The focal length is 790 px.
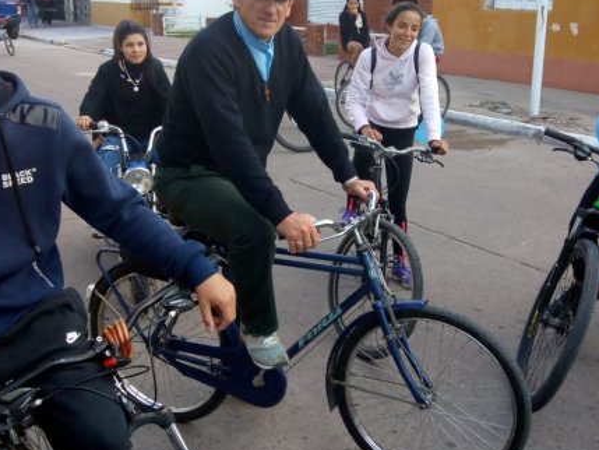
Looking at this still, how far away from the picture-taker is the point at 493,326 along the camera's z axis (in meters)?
4.54

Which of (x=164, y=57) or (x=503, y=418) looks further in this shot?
(x=164, y=57)

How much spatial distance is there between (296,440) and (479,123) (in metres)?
8.37

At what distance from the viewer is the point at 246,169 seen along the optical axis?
9.69ft

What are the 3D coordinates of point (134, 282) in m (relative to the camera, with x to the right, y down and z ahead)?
(-0.73, 0.26, 3.51)

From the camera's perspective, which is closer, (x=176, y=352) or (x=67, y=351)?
(x=67, y=351)

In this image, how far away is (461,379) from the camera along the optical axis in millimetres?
3051

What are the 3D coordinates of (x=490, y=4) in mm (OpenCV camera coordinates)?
(3617, -4158, 14826)

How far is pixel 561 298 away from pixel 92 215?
7.55ft

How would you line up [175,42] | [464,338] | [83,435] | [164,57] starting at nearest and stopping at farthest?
1. [83,435]
2. [464,338]
3. [164,57]
4. [175,42]

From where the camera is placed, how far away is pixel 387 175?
5.05 m

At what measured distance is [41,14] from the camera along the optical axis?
35974 millimetres

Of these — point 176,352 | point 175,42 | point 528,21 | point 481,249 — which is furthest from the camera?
point 175,42

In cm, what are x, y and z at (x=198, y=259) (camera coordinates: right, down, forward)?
(-28, 10, 222)

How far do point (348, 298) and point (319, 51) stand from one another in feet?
55.9

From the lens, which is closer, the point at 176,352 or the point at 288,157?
the point at 176,352

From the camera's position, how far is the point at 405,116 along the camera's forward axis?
524 cm

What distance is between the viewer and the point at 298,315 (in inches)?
187

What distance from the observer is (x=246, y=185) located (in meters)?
2.97

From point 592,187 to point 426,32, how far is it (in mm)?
7259

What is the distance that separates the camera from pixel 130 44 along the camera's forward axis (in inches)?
230

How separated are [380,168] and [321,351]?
43.4 inches

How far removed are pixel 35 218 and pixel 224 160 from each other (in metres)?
0.98
